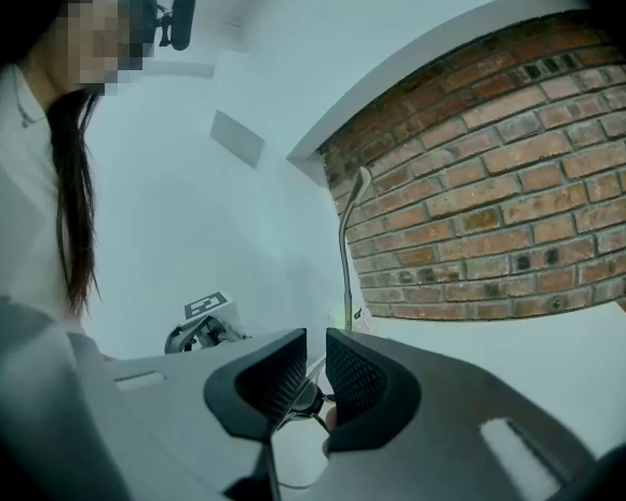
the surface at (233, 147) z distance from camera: 0.512 m
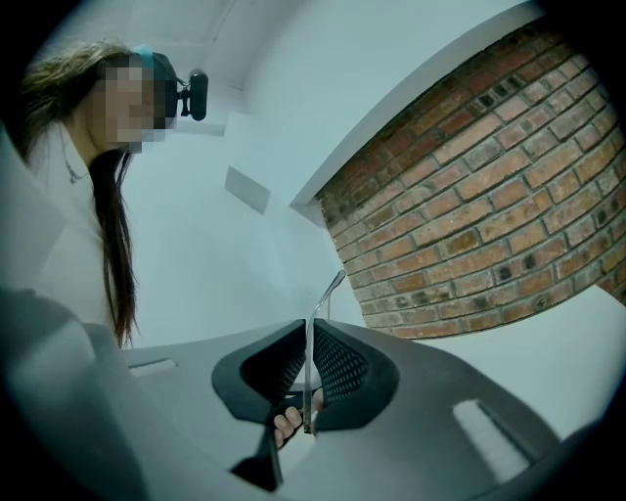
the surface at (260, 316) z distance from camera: 0.450 m
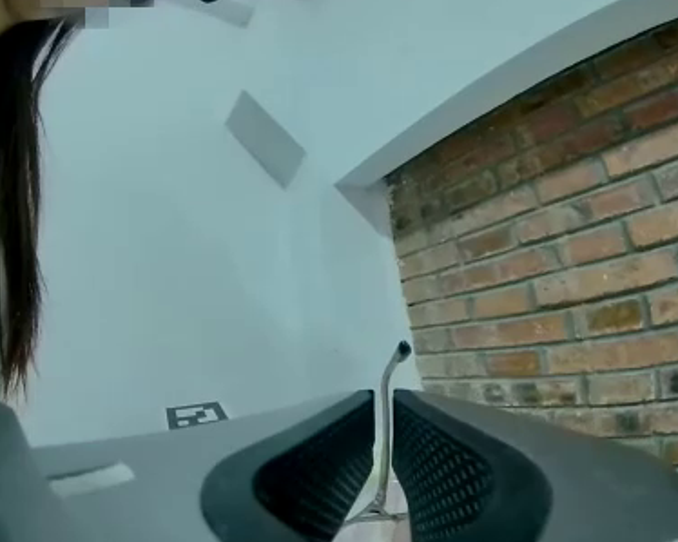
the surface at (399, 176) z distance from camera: 0.670 m
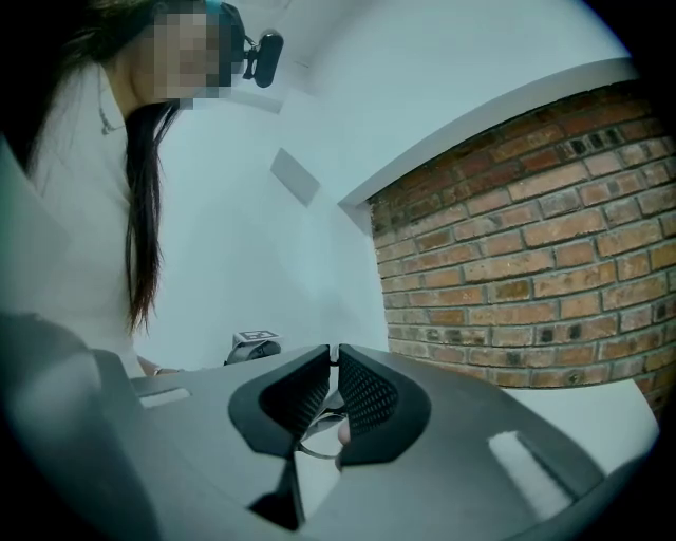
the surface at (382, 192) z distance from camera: 0.605 m
